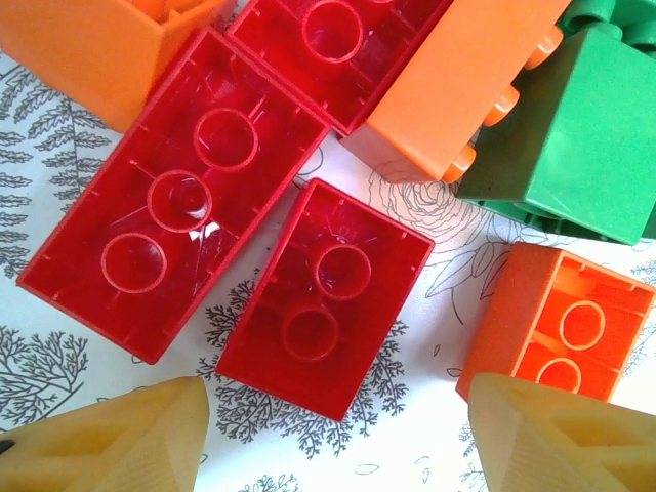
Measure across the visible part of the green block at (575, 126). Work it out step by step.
Actual span ~ 4.0 cm
Edge pixels: (550, 216), (603, 30)
Apparent span = sqrt((603 - 550)**2 + (216 - 30)**2) = 193 px
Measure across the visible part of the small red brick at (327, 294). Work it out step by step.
Actual span ~ 5.0 cm
Edge pixels: (275, 395), (372, 209)
Apparent span = sqrt((372 - 275)**2 + (395 - 209)**2) = 210 px
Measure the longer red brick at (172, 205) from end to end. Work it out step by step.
Actual span ~ 6.3 cm
Edge pixels: (86, 324), (266, 77)
Apparent span = sqrt((266 - 86)**2 + (324 - 77)**2) = 306 px
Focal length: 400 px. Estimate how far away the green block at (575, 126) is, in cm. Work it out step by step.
Depth = focal length * actual span / apparent span = 400 * 4.0 / 193 = 8.3 cm
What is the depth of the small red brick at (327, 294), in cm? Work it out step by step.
Depth = focal length * actual span / apparent span = 400 * 5.0 / 210 = 9.5 cm
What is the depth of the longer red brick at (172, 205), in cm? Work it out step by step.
Depth = focal length * actual span / apparent span = 400 * 6.3 / 306 = 8.2 cm
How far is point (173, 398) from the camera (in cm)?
7.9
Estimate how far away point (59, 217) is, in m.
0.099
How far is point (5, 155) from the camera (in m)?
0.096
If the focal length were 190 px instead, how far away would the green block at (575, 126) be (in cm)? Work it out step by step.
Depth = focal length * actual span / apparent span = 190 * 4.0 / 193 = 3.9 cm
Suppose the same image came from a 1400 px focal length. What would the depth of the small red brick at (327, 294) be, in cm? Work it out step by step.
Depth = focal length * actual span / apparent span = 1400 * 5.0 / 210 = 33.3 cm
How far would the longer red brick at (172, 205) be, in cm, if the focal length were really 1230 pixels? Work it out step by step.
Depth = focal length * actual span / apparent span = 1230 * 6.3 / 306 = 25.3 cm
